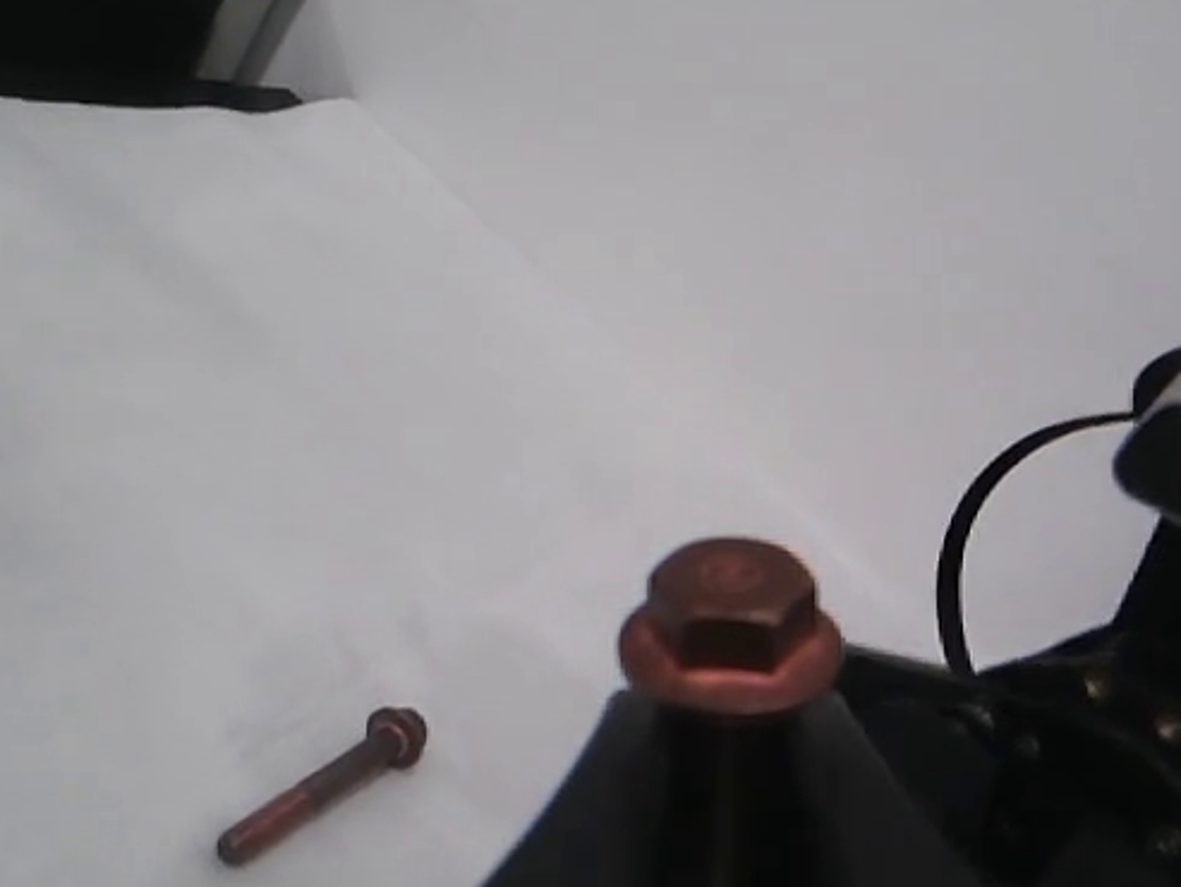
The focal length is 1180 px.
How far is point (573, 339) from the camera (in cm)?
68.1
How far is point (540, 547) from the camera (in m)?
0.501
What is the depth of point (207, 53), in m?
0.718
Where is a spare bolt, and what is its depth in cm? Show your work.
Location: (319, 787)
Edges: (217, 844), (422, 721)
Size in the image = √((422 - 217)² + (844 - 721)²) = 239 px
Real size ≈ 7.1 cm
Depth = focal length · real size / size in the image = 1180 · 7.1 / 239 = 35.1 cm
